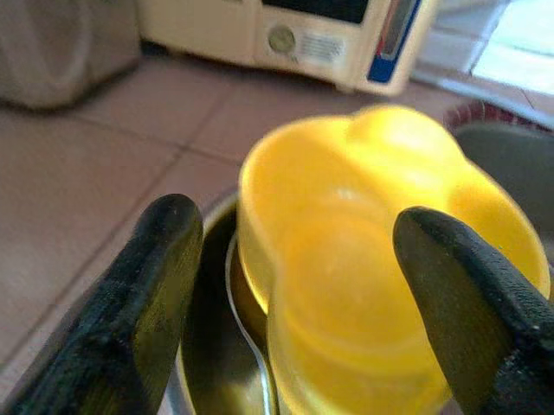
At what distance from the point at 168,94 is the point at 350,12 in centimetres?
14.6

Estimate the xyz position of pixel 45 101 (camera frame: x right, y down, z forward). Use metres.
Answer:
(-0.144, -0.066, 0.211)

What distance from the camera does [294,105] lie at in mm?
288

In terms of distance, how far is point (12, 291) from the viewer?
144 mm

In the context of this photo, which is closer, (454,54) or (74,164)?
(74,164)

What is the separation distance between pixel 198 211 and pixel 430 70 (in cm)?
38.9

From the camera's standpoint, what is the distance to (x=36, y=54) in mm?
194

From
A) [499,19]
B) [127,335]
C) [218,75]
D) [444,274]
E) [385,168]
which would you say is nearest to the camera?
[127,335]

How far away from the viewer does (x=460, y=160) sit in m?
0.163

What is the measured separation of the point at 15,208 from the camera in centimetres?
17.1

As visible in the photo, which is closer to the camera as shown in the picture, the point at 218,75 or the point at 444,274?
the point at 444,274

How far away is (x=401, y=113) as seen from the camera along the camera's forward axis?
180 millimetres

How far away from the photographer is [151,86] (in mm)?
270

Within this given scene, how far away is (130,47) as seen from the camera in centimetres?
25.8

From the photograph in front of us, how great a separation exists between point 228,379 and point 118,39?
0.236m

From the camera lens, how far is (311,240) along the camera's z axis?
16.2 centimetres

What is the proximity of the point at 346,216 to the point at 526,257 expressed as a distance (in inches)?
2.92

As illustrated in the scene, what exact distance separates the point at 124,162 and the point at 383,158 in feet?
0.491

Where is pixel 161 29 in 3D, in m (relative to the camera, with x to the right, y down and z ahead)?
(-0.095, -0.143, 0.275)

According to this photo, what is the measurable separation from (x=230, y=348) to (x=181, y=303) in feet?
0.203

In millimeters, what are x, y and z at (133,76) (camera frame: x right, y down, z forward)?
(-116, -105, 274)

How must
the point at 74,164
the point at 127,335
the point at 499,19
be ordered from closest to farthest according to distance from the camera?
the point at 127,335 → the point at 74,164 → the point at 499,19
